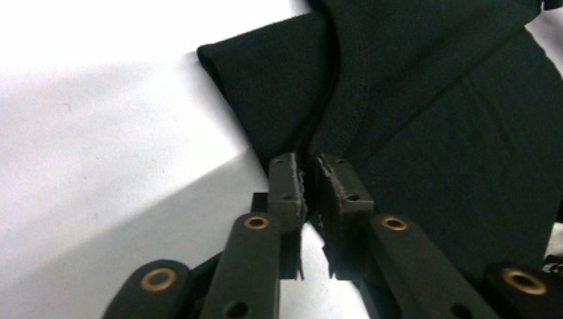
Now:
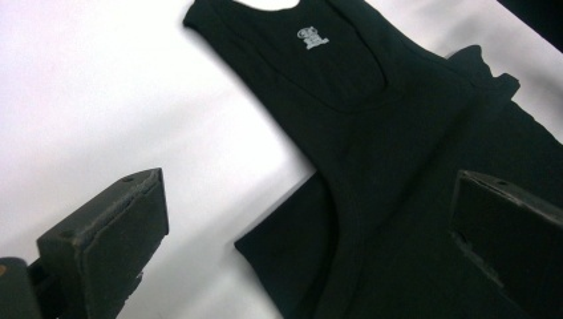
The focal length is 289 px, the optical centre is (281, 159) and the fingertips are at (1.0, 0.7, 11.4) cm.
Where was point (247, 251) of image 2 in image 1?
[212, 62]
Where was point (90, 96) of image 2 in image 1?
out of view
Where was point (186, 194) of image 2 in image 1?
out of view
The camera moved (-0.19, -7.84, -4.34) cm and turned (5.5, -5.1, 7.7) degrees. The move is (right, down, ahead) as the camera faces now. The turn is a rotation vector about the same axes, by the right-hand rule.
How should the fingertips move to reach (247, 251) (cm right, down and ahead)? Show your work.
Match in image 1: (212, 62)
Lens distortion: small
With the camera's turn undone = (212, 62) rotated by (-5.5, 5.1, -7.7) degrees = (230, 101)
Parallax in y = 101 - 251 = -150 px
Pixels from centre = 101 - 159 = -58 px
Depth = (focal length × move down - pixels from centre × move ahead) / parallax = (289 × (-7.84) - (-58) × (-4.34)) / (-150) = (-2265.76 - 251.72) / (-150) = -2517.48 / (-150) = 16.8 cm
Right of the camera = (x - centre x) × depth / focal length = (247 - 281) × 16.8 / 289 = -2.0 cm
Down from the camera = (y - centre y) × depth / focal length = (251 - 159) × 16.8 / 289 = 5.3 cm
From the fingertips = (right, down, depth) - fingertips = (-2.0, 5.3, 16.8) - (1.0, 0.7, 11.4) = (-3.0, 4.6, 5.4) cm
Between the fingers? no
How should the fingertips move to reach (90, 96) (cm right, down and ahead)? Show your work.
Match in image 1: out of view, so can't triangulate
Depth by eye ≈ 18.6 cm
Right of the camera = (x - centre x) × depth / focal length = (90 - 281) × 18.6 / 289 = -12.3 cm
Down from the camera = (y - centre y) × depth / focal length = (96 - 159) × 18.6 / 289 = -4.1 cm
From the fingertips = (right, down, depth) - fingertips = (-12.3, -4.1, 18.6) - (1.0, 0.7, 11.4) = (-13.3, -4.8, 7.2) cm
Between the fingers? no
